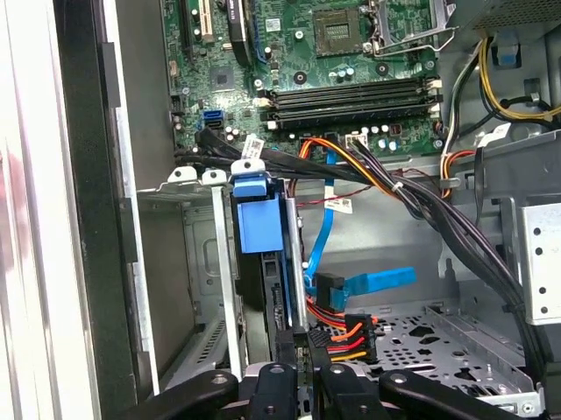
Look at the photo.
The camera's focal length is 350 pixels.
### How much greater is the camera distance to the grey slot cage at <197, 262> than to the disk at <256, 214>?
15.4 centimetres

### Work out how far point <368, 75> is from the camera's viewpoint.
31.5 centimetres

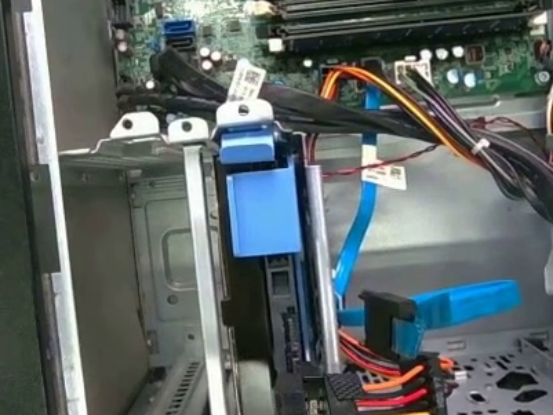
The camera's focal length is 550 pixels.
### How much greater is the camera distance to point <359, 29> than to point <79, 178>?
5.1 centimetres

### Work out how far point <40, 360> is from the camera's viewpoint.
15.6 centimetres

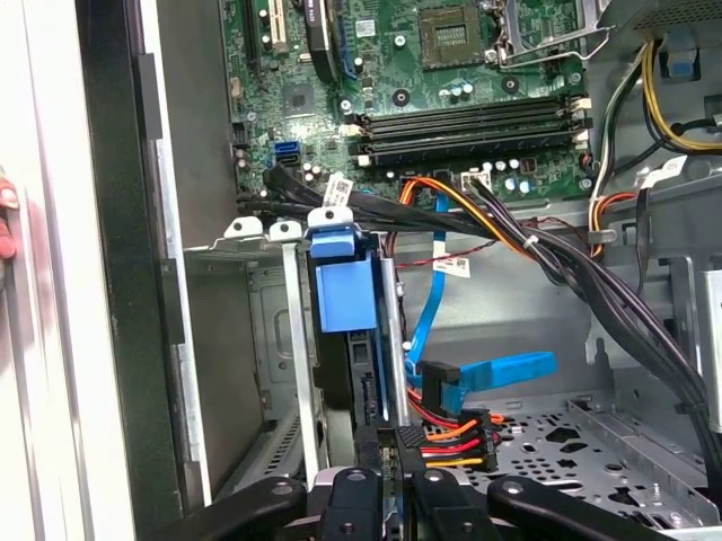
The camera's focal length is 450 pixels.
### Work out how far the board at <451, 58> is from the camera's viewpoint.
30.5 centimetres

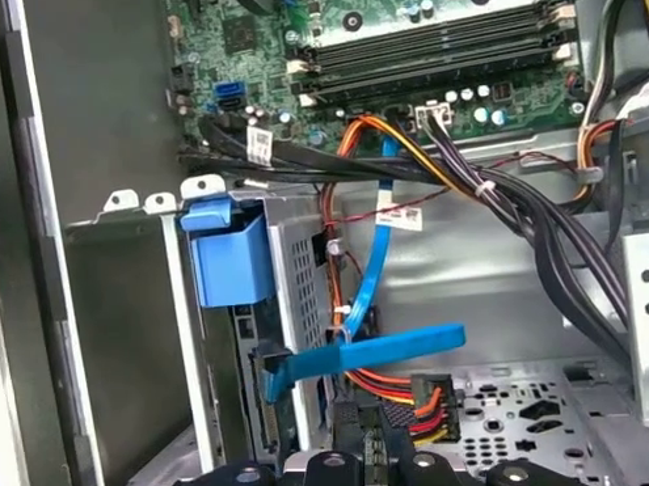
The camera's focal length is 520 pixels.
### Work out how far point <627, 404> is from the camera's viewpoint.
26.3 centimetres

